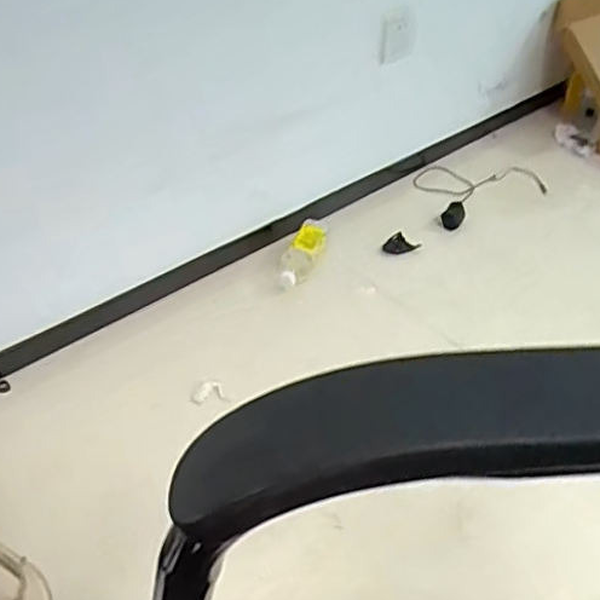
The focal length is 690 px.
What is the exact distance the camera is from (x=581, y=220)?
1510mm

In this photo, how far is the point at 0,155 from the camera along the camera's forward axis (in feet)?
2.612

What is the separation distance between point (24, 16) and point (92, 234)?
0.519 metres

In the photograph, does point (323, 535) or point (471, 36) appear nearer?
point (323, 535)

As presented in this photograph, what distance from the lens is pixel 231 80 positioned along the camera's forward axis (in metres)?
1.009

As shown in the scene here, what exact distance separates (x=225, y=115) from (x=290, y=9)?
18.6 cm

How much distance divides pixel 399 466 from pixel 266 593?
2.124 feet

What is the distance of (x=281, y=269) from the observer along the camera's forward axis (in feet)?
4.122

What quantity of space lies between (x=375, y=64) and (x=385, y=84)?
63 mm

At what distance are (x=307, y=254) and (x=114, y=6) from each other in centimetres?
66.8

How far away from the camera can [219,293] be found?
1.247 m

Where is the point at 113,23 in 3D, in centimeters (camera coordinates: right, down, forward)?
(-19.7, -29.1, 71.9)

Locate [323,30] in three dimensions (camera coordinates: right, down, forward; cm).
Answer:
(3.8, -43.6, 110.9)

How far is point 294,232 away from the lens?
4.375 feet

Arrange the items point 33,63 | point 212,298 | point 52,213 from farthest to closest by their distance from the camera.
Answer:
1. point 212,298
2. point 52,213
3. point 33,63

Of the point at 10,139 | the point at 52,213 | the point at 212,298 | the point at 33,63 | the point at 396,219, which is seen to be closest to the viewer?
the point at 33,63

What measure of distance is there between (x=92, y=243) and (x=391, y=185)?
713 millimetres

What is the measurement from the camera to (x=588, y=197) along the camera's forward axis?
1546 mm

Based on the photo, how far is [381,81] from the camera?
4.330 ft

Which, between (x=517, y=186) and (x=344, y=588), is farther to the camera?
(x=517, y=186)

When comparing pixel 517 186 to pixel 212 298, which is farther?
pixel 517 186

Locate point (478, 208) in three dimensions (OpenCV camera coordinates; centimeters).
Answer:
(38.6, -19.8, 148.5)

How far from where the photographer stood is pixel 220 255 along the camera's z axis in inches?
49.71
